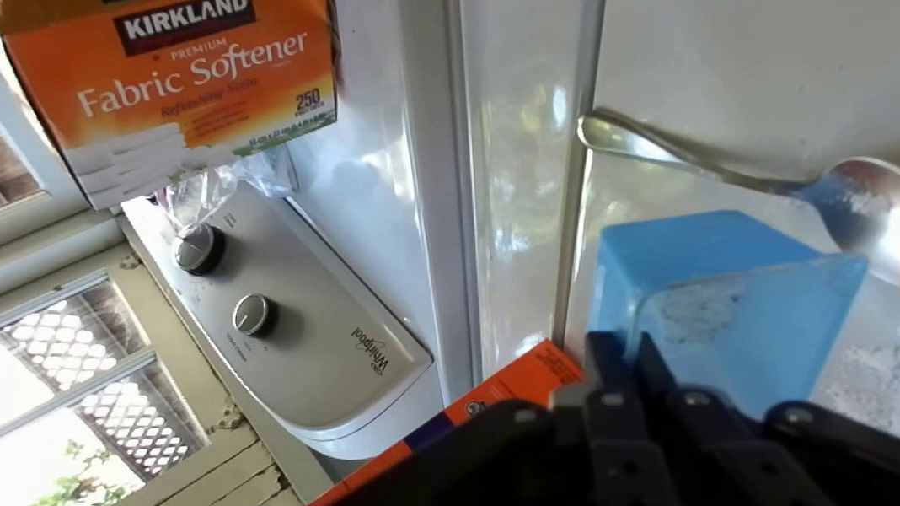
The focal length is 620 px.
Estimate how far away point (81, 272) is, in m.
1.233
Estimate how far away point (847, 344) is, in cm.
22.6
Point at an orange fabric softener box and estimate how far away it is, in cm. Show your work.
Pixel: (174, 85)
Endpoints: (34, 104), (335, 104)
Apparent span = 335 − 34 = 301 px
True span ≈ 19.5 cm
Depth = focal length × true span / apparent span = 620 × 19.5 / 301 = 40.2 cm
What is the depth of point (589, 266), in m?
0.338
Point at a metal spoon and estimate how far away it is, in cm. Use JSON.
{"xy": [890, 222], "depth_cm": 17.8}
